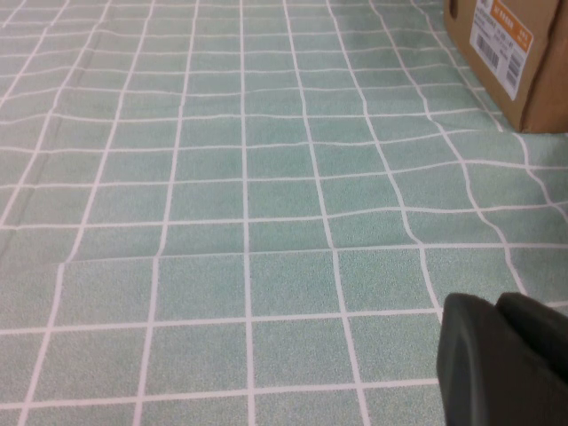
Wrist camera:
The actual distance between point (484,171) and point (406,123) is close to 73 mm.
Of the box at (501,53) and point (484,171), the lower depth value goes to point (484,171).
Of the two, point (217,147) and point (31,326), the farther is point (217,147).
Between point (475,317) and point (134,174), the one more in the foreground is point (475,317).
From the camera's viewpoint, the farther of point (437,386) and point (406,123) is point (406,123).
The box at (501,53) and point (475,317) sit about 379 mm from each other.
